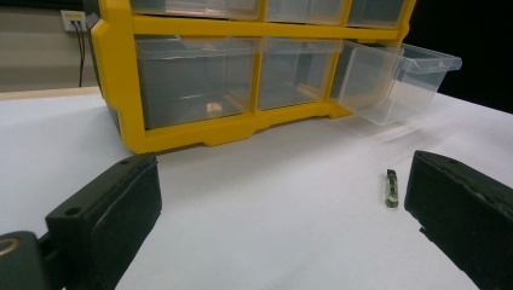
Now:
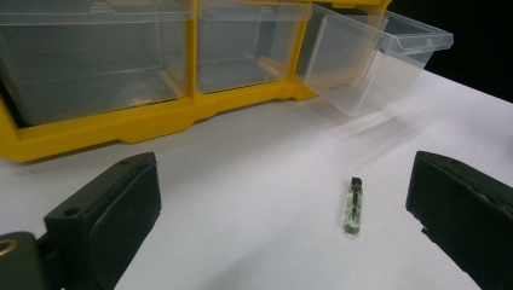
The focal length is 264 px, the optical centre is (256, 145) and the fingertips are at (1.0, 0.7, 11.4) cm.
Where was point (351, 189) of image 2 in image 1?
[387, 178]
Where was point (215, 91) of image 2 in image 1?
[269, 108]
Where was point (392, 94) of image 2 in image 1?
[413, 110]
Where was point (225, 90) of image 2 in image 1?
[276, 107]
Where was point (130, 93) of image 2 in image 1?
[207, 109]
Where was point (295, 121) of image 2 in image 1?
[333, 133]
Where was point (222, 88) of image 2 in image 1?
[273, 106]
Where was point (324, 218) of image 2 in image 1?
[367, 197]
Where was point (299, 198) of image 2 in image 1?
[345, 184]
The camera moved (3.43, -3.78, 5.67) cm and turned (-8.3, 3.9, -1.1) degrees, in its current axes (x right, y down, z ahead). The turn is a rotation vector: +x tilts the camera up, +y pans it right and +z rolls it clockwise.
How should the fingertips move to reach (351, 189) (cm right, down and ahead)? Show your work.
Same point in image 1: (387, 178)
Lens distortion: small
Corrected for the turn = (387, 178) rotated by (8.3, -3.9, 1.1) degrees = (364, 141)
Parallax in y = 141 - 189 = -48 px
Pixels from centre = 141 - 145 = -4 px
Depth = (focal length * move down - pixels from centre * move ahead) / parallax = (264 * (-3.78) - (-4) * 5.67) / (-48) = (-997.92 - (-22.68)) / (-48) = -975.24 / (-48) = 20.3 cm
Right of the camera = (x - centre x) * depth / focal length = (351 - 256) * 20.3 / 264 = 7.3 cm
Down from the camera = (y - centre y) * depth / focal length = (189 - 145) * 20.3 / 264 = 3.4 cm
Offset = (right, down, depth) - fingertips = (7.3, 3.4, 20.3) - (1.0, 0.7, 11.4) = (6.3, 2.7, 8.9) cm
Between the fingers? no
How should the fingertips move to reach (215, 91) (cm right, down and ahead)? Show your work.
Same point in image 1: (269, 108)
Lens distortion: small
Corrected for the turn = (269, 108) rotated by (8.3, -3.9, 1.1) degrees = (252, 68)
Parallax in x = 252 - 215 = 37 px
Pixels from centre = 252 - 256 = -4 px
Depth = (focal length * move right - pixels from centre * move ahead) / parallax = (264 * 3.43 - (-4) * 5.67) / 37 = (905.52 - (-22.68)) / 37 = 928.2 / 37 = 25.1 cm
Right of the camera = (x - centre x) * depth / focal length = (215 - 256) * 25.1 / 264 = -3.9 cm
Down from the camera = (y - centre y) * depth / focal length = (91 - 145) * 25.1 / 264 = -5.1 cm
Offset = (right, down, depth) - fingertips = (-3.9, -5.1, 25.1) - (1.0, 0.7, 11.4) = (-4.9, -5.8, 13.7) cm
Between the fingers? no
